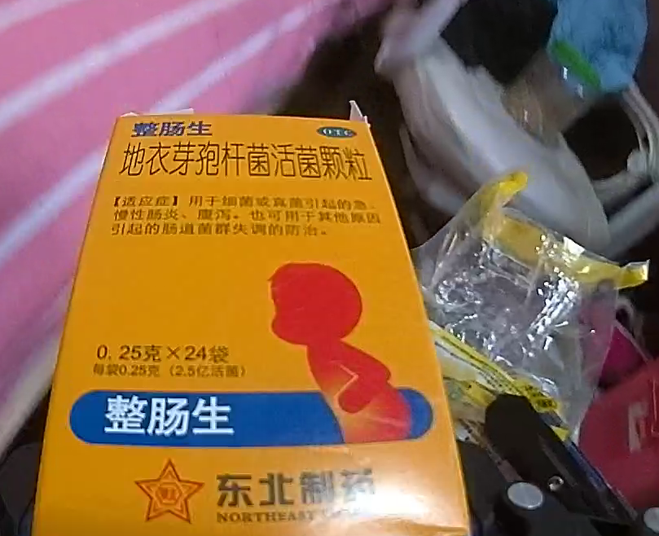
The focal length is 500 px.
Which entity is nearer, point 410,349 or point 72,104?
point 410,349

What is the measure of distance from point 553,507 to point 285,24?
61.8 cm

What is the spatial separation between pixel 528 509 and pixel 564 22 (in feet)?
3.88

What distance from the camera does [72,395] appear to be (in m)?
0.08

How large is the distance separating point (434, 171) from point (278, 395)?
71.0cm

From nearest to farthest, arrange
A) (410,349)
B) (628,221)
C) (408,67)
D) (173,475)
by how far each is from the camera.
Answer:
(173,475), (410,349), (408,67), (628,221)

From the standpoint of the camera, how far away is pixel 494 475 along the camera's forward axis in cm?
9.0

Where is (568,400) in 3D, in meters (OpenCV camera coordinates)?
(0.090, 0.048, 0.168)

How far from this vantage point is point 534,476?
0.14m

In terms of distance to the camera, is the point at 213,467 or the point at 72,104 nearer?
the point at 213,467

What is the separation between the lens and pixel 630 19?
101.9cm

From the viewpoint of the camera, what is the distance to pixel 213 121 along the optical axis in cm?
12.5

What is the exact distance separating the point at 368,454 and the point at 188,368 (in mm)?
35

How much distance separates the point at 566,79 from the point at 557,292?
0.82 meters

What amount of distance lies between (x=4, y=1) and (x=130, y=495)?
1.167 feet

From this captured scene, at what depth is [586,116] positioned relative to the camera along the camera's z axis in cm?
108.1

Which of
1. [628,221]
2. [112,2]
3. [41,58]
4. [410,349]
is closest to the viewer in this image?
[410,349]

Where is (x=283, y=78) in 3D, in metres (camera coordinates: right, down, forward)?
(-0.056, -0.249, 0.628)

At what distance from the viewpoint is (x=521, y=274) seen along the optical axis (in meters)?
0.19

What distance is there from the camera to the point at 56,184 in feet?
0.91

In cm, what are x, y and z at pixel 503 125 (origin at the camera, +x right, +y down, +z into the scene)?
(30.0, -23.8, 79.5)

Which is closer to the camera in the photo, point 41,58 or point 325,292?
point 325,292

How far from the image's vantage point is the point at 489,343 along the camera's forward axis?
0.587 feet
